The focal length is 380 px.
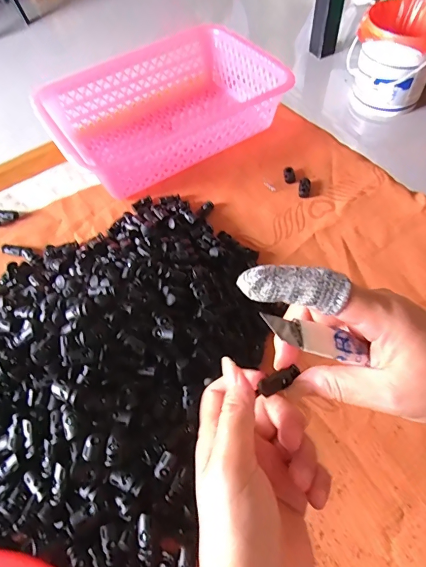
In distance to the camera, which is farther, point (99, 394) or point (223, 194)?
point (223, 194)

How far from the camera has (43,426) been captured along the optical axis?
29.5 centimetres

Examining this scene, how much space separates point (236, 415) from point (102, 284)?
0.665 feet

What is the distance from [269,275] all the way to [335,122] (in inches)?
60.35

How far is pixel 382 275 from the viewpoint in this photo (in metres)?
0.41

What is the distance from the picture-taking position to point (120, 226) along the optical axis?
0.45m

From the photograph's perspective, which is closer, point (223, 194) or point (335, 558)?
point (335, 558)

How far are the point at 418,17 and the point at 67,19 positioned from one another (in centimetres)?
182.4

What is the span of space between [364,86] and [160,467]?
1.42 meters

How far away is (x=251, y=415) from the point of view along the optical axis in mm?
210

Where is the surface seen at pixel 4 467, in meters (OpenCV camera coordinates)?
(-0.161, 0.142, 0.295)

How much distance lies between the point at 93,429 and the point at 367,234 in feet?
1.15

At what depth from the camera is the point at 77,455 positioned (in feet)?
0.94

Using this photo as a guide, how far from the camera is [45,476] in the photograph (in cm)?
28.7

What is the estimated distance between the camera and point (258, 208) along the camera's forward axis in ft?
1.56

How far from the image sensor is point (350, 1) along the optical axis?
178.6cm

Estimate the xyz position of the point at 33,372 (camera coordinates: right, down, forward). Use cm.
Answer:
(-15.0, 7.4, 31.8)

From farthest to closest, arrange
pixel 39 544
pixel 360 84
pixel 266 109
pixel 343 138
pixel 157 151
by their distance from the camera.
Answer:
pixel 343 138 > pixel 360 84 > pixel 266 109 > pixel 157 151 > pixel 39 544

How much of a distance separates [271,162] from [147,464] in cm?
39.9

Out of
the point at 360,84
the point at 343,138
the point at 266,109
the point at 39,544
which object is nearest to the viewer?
the point at 39,544

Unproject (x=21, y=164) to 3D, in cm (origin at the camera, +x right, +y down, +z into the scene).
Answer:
(-28.5, -17.8, 56.8)

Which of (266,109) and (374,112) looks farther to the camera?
(374,112)

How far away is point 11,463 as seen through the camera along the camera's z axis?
0.966ft
